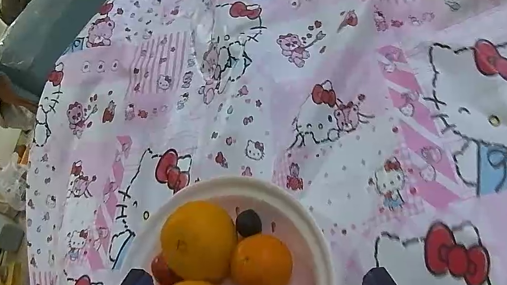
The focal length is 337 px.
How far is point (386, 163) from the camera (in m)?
0.223
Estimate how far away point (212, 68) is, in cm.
36.8
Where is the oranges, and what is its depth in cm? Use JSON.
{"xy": [198, 240], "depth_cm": 23.0}
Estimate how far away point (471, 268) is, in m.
0.162
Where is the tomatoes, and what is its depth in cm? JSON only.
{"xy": [164, 271], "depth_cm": 26.2}
